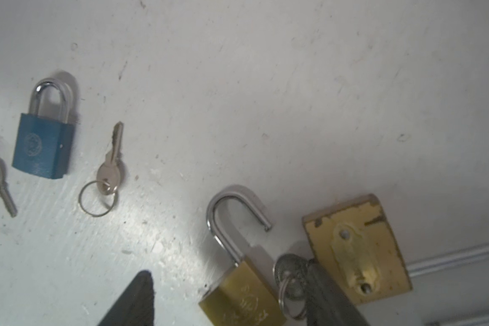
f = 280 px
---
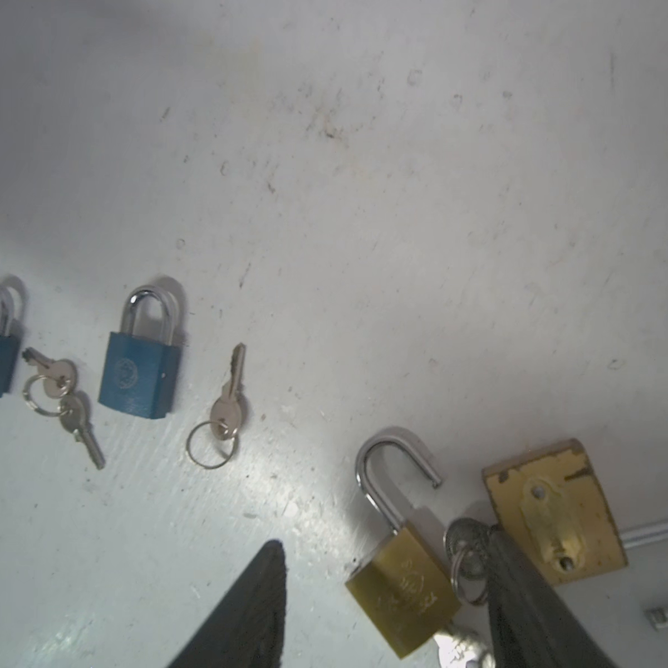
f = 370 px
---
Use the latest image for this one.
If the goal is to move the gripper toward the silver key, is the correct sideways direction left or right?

left

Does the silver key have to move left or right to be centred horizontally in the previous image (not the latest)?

right

